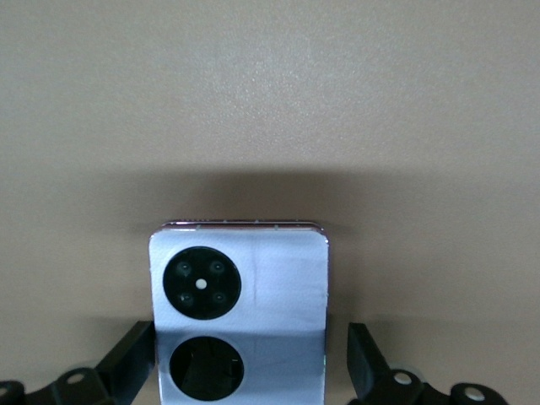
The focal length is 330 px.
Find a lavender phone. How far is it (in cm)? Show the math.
Pixel: (238, 313)
Edges: (153, 313), (326, 313)
Apparent size = 326 - 153 = 173 px
Physical size ≈ 7.2 cm
Depth = focal length · physical size / apparent size = 330 · 7.2 / 173 = 13.7 cm
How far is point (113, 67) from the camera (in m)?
0.132
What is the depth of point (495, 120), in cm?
13.4
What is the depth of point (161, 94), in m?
0.134
